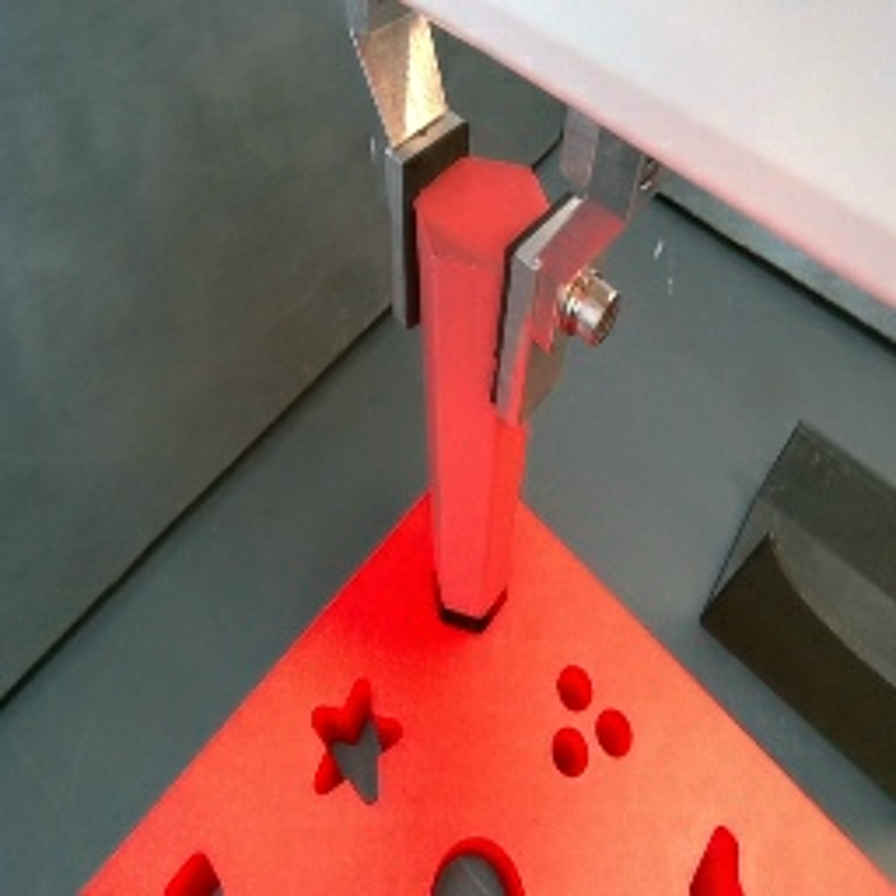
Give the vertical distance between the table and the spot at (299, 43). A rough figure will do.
approx. 11 centimetres
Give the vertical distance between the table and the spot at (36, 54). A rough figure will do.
approx. 15 centimetres
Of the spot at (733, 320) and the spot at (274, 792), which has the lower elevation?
the spot at (733, 320)
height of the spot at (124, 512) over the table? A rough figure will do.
approx. 2 centimetres
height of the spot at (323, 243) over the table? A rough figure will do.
approx. 5 centimetres
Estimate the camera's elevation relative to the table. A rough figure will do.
approx. 29 centimetres
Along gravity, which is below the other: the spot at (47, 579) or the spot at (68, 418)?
the spot at (47, 579)
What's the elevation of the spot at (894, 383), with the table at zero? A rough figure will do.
approx. 0 centimetres
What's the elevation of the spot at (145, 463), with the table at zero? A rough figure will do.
approx. 3 centimetres
